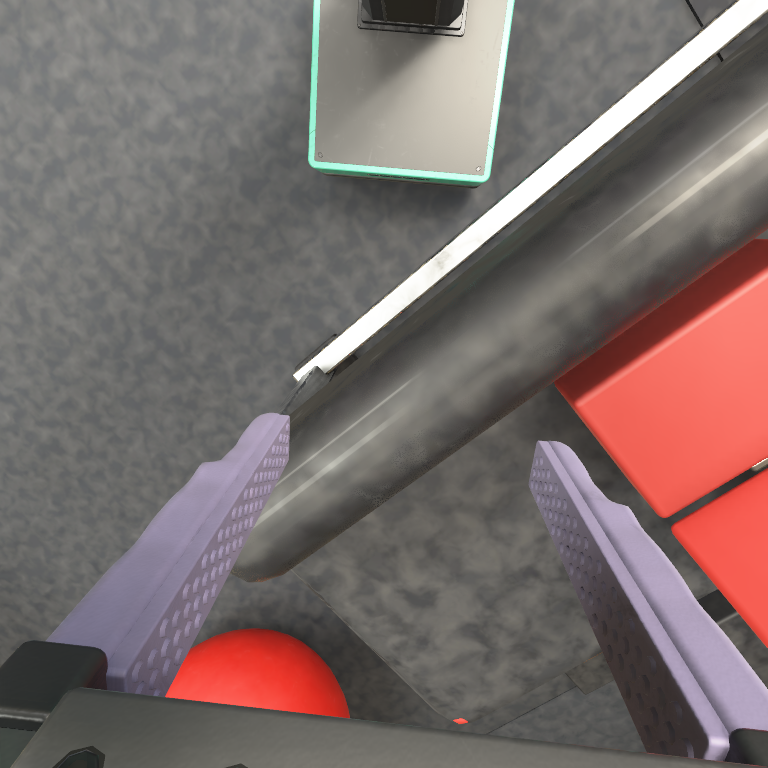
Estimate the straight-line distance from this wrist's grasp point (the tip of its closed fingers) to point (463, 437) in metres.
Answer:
0.34

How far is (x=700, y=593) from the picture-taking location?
0.70 meters

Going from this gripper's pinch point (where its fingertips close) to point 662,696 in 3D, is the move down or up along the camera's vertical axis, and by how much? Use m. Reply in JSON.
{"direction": "down", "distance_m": 0.028}

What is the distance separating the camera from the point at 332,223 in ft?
4.42

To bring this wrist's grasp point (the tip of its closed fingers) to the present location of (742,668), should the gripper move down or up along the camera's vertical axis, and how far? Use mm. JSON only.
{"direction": "down", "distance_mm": 23}

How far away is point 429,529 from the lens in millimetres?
688

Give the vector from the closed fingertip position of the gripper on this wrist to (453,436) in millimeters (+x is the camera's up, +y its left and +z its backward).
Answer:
(-29, -59, -318)

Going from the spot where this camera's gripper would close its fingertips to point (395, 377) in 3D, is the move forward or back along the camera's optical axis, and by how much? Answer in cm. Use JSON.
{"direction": "forward", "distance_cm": 31.6}

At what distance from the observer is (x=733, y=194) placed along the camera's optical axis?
400 millimetres

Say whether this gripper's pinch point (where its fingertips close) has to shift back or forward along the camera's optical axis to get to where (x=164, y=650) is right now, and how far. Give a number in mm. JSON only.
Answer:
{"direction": "back", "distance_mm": 85}

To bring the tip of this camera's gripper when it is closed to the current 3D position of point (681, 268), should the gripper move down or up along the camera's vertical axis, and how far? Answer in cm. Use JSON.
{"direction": "up", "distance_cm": 12.1}

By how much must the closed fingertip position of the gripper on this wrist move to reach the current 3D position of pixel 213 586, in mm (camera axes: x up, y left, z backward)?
(-20, 44, 63)

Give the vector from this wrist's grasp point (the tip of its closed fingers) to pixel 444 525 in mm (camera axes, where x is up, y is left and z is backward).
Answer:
(-173, -74, -518)

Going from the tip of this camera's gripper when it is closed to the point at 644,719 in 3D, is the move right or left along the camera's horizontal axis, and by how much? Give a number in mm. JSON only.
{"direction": "right", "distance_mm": 35}

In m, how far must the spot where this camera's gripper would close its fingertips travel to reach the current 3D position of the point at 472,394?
0.31

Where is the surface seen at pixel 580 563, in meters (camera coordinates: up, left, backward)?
(-0.042, -0.046, -0.116)

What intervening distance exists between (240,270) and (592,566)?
1.41 meters

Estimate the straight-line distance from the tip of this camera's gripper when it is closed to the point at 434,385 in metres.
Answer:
0.30

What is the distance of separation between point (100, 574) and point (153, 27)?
1.69m

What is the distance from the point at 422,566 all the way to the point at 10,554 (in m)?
1.75
